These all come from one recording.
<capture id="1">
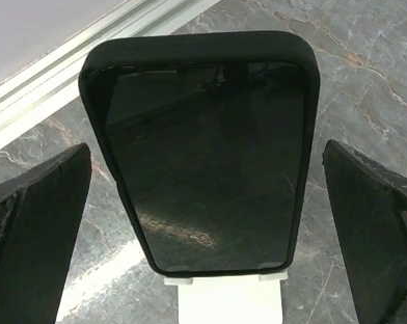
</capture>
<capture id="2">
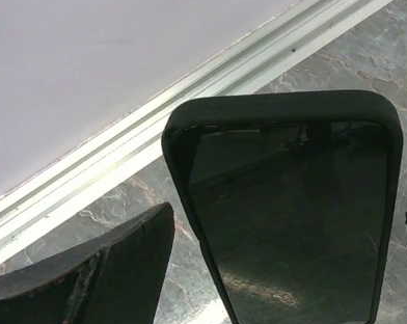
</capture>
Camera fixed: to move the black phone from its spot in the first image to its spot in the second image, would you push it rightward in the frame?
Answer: Yes
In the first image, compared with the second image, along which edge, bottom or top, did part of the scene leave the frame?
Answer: Top
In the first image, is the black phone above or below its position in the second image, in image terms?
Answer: Above
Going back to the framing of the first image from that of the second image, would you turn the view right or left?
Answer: Right
